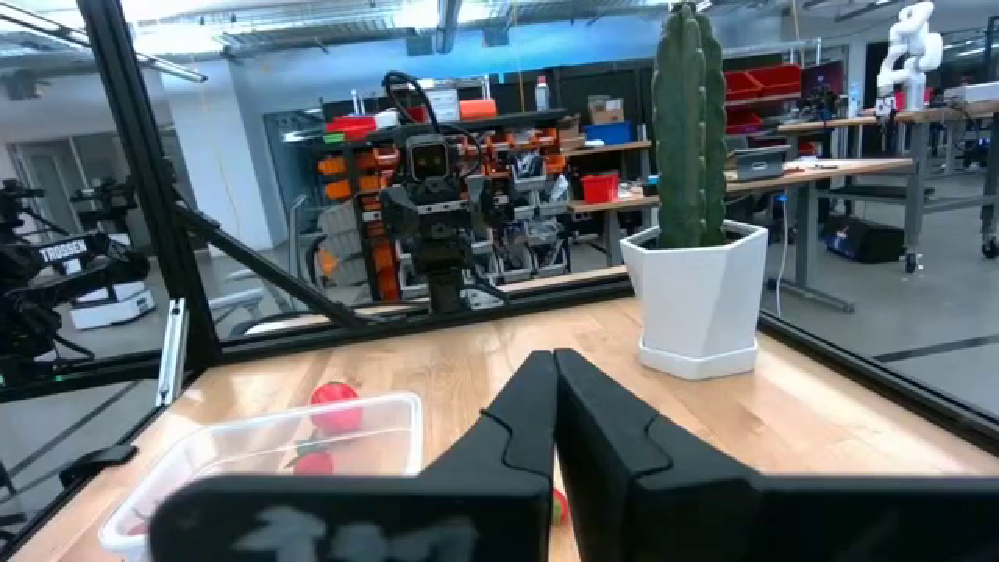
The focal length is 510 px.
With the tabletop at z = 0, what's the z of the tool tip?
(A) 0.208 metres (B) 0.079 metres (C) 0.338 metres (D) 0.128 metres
(A) 0.208 metres
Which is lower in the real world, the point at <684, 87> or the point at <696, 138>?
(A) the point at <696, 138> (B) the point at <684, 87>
(A) the point at <696, 138>
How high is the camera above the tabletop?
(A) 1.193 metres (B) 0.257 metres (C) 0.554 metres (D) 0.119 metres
(B) 0.257 metres
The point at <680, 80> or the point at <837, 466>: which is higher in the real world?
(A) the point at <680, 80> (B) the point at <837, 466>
(A) the point at <680, 80>
